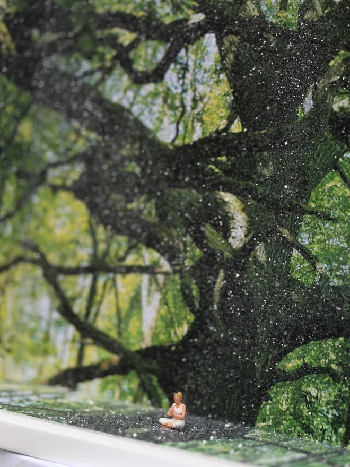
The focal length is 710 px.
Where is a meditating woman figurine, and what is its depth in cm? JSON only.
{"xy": [175, 414], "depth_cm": 21.2}
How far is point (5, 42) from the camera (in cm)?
28.1
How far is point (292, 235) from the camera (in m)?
0.223
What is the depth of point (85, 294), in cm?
26.7
